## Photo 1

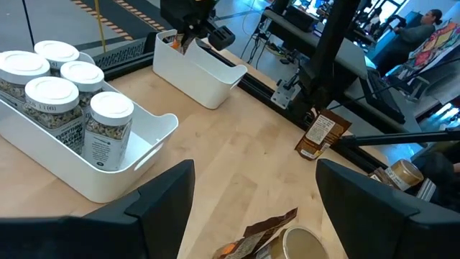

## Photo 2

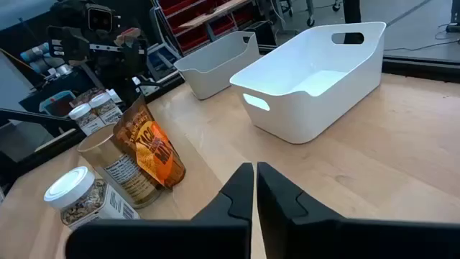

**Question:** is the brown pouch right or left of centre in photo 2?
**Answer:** left

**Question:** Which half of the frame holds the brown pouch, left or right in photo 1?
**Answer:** right

